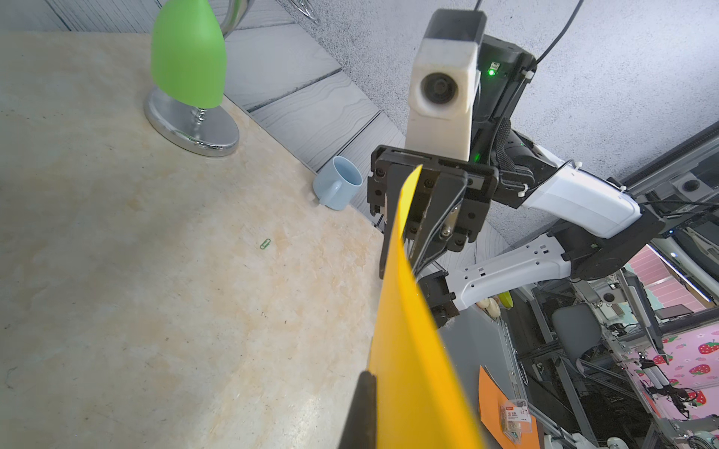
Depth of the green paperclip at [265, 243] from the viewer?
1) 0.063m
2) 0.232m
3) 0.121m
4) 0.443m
4
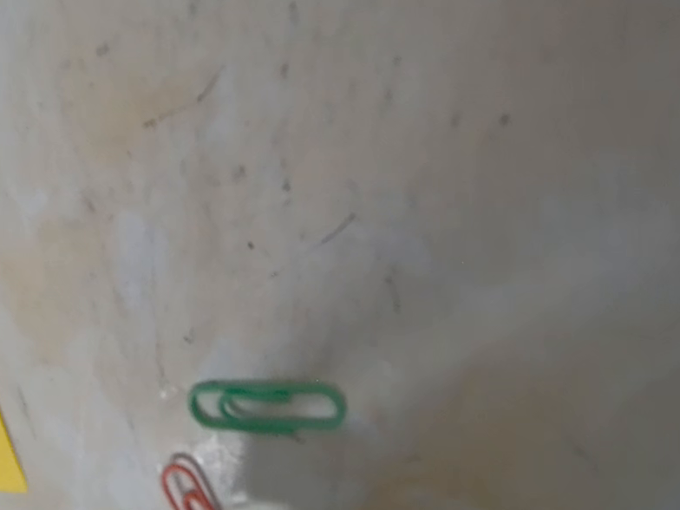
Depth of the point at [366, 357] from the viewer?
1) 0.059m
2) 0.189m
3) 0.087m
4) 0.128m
3
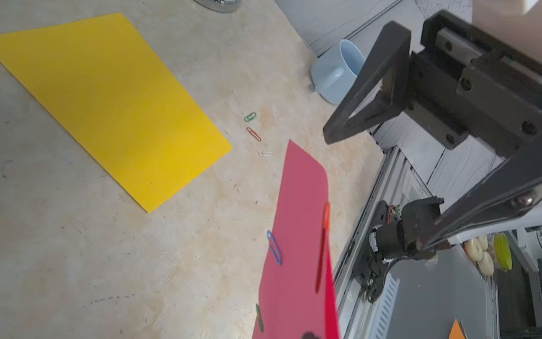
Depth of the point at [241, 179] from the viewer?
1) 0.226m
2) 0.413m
2
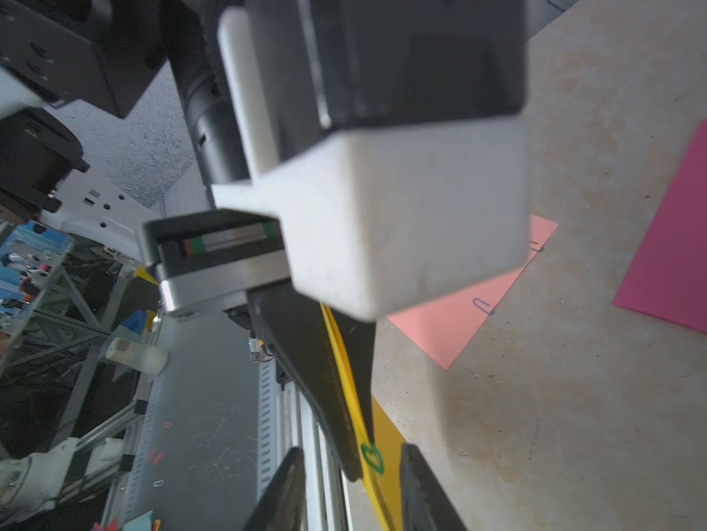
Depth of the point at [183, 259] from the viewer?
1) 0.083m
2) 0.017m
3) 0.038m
1
